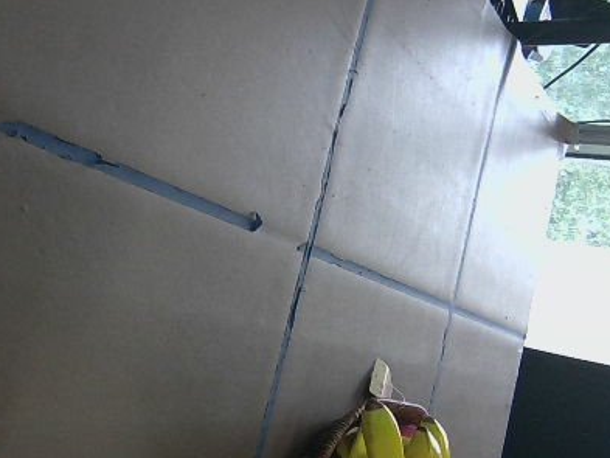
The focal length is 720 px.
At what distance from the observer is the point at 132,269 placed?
1.562 feet

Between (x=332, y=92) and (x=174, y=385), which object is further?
(x=332, y=92)

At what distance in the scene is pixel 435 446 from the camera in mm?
755

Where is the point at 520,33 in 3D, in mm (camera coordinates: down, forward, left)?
(-322, 1216, -352)

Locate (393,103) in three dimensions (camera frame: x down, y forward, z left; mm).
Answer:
(-133, 771, -93)

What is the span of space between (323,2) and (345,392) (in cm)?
39.3

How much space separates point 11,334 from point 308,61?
346 mm

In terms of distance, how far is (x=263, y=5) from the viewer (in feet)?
1.825

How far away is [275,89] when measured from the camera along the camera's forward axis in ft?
1.924

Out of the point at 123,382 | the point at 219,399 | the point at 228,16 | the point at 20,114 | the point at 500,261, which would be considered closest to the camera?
the point at 20,114

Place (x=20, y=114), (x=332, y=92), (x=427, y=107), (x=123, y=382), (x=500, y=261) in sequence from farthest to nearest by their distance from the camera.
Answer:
(x=500, y=261), (x=427, y=107), (x=332, y=92), (x=123, y=382), (x=20, y=114)

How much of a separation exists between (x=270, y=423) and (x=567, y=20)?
2.805ft

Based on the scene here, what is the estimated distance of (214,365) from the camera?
1.866ft

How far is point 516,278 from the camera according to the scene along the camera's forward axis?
124.1cm

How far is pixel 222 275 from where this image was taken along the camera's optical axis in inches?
22.06

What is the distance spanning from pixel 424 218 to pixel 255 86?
37.9 centimetres

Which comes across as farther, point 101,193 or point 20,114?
point 101,193

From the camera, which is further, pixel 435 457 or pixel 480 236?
pixel 480 236

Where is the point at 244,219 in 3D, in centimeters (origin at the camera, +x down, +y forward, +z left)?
(-0.7, 57.4, 4.8)

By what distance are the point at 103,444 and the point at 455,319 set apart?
2.106ft

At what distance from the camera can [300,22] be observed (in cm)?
60.3

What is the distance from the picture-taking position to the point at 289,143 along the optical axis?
0.615 m

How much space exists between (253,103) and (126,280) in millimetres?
180
